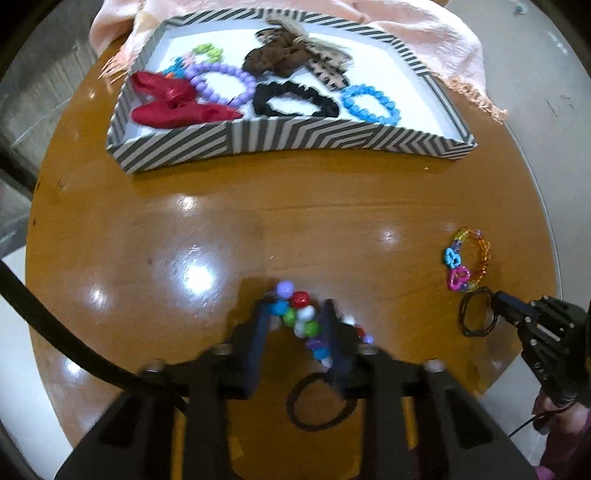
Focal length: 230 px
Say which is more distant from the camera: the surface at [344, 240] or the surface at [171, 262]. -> the surface at [344, 240]
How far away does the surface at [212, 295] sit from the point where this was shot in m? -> 0.126m
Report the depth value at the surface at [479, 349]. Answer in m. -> 0.157m
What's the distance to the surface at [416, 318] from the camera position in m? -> 0.149m
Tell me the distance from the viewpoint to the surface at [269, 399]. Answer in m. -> 0.117m
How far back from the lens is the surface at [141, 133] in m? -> 0.133m
